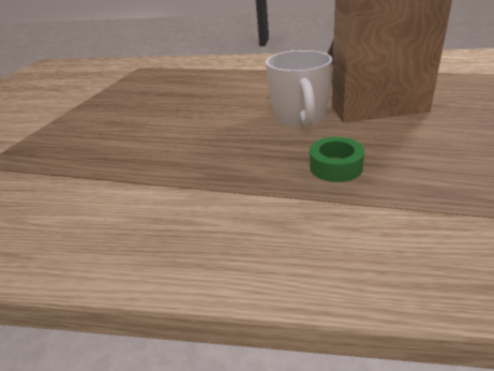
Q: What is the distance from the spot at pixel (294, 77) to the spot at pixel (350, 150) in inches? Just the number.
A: 4.0
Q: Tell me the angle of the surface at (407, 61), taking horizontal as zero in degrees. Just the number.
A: 90
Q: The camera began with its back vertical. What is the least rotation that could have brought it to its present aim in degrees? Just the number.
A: 36
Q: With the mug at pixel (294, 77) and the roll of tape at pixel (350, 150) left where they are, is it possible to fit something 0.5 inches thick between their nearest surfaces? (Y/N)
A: Y
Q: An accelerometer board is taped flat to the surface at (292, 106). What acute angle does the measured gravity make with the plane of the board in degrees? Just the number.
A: 7
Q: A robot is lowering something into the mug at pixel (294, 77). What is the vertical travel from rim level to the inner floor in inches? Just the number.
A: 2.3
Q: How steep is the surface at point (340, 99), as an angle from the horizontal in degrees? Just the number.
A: 89
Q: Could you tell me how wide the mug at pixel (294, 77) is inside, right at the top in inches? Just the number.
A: 2.7
